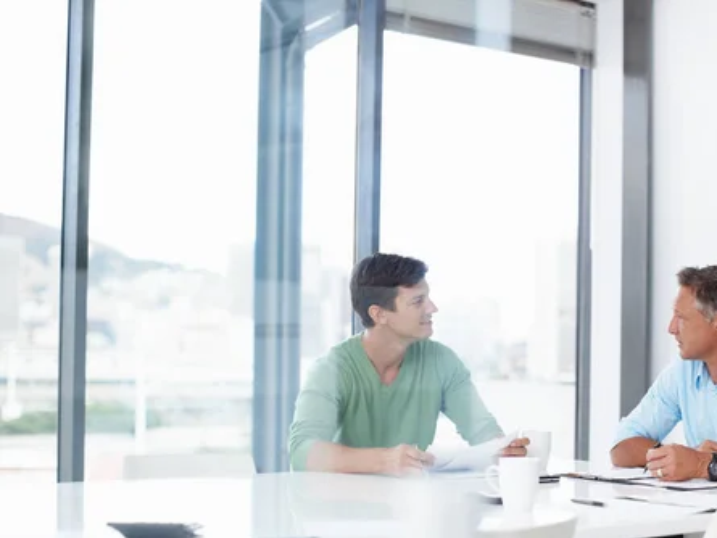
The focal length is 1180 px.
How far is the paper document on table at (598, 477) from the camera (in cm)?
245.9
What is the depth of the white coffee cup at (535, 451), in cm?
238.7
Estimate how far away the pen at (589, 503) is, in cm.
201.8
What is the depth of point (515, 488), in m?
1.846
